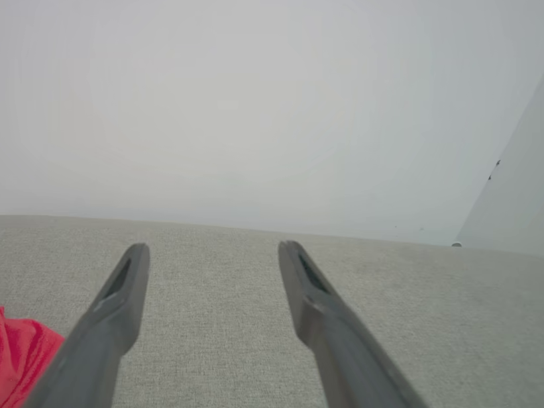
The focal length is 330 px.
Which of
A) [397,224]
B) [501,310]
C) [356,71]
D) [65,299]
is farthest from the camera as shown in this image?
[397,224]

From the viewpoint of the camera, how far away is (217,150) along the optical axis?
57.4 cm

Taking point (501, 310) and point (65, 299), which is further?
point (501, 310)

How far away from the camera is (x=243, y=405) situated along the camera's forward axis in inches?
9.03

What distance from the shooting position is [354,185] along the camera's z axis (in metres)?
0.693

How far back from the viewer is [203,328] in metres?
0.279

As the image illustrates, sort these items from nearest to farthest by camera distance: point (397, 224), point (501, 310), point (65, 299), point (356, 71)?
point (65, 299)
point (501, 310)
point (356, 71)
point (397, 224)

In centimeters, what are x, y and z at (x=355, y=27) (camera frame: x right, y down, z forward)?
(13.6, -29.2, 56.1)

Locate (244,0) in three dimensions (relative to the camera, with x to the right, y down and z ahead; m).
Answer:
(-0.041, -0.309, 0.490)

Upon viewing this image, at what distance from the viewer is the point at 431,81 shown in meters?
0.647

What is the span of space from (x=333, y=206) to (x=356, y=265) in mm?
286

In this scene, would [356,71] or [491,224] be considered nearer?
[356,71]

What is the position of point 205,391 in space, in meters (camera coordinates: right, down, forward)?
(-0.048, 0.137, 0.230)

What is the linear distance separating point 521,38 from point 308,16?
0.436 m

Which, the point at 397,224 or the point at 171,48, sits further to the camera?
the point at 397,224

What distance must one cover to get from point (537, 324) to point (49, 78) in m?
0.708

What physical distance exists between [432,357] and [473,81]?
57.3 centimetres

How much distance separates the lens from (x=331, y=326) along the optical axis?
73 mm

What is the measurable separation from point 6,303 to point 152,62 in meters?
0.390

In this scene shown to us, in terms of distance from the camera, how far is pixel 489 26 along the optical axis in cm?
63.8

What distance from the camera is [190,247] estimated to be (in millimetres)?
392

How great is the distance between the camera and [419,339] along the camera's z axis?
1.059ft

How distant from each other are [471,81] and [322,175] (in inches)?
13.04
